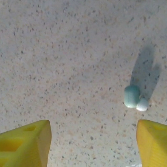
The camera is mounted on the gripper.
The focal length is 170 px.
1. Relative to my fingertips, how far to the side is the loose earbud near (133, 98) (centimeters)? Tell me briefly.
From here, 3.8 cm to the right.
